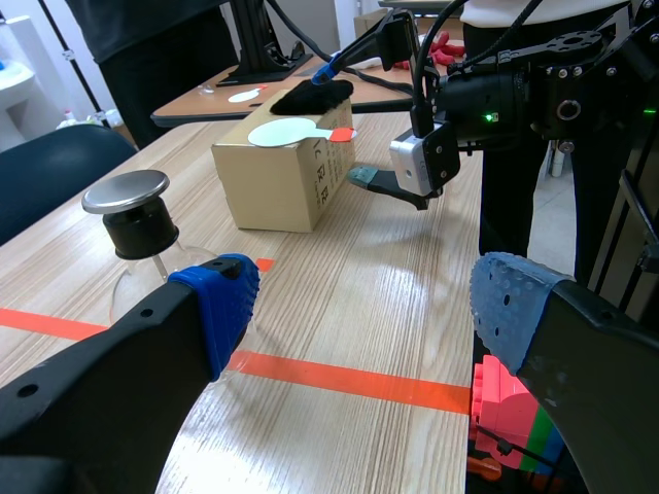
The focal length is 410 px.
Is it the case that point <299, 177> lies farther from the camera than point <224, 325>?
yes
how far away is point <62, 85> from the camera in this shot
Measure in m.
2.047 m
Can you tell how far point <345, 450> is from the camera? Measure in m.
0.251 m
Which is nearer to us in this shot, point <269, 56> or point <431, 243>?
point <431, 243>
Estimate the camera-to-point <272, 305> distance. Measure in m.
0.364 m
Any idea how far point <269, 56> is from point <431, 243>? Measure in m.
0.850 m
